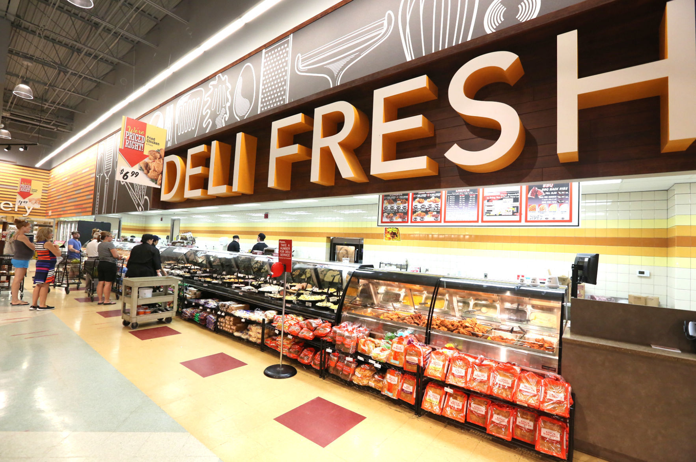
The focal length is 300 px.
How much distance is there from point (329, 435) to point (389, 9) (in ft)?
18.5

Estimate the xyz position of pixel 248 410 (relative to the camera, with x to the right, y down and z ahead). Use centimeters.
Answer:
(-99, 180, 296)

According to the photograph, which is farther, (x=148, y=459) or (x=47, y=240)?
(x=47, y=240)

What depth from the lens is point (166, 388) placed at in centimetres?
334

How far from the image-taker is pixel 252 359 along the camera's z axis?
4277mm

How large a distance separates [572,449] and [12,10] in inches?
507

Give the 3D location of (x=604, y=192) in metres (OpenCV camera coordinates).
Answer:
(3.91, -0.60, 4.53)

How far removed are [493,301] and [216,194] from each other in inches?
200

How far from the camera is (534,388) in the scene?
244 centimetres

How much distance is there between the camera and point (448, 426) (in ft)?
9.30

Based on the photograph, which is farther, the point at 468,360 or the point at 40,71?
the point at 40,71

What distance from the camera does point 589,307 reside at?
2680 millimetres

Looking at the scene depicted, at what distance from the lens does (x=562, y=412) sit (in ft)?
7.54

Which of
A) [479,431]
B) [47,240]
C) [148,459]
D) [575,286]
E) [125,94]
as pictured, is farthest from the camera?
[125,94]

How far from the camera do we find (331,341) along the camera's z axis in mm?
3717

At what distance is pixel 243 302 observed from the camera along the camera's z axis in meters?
5.50

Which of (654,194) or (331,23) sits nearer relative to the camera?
(654,194)

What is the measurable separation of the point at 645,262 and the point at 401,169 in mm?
3924

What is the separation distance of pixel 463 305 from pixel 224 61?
26.4 ft

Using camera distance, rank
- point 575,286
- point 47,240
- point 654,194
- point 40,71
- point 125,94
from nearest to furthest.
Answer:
point 575,286 < point 654,194 < point 47,240 < point 125,94 < point 40,71

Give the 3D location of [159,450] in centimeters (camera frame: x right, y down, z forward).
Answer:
(-148, 173, 234)

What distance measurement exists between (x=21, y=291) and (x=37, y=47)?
9226mm

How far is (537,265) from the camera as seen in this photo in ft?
16.5
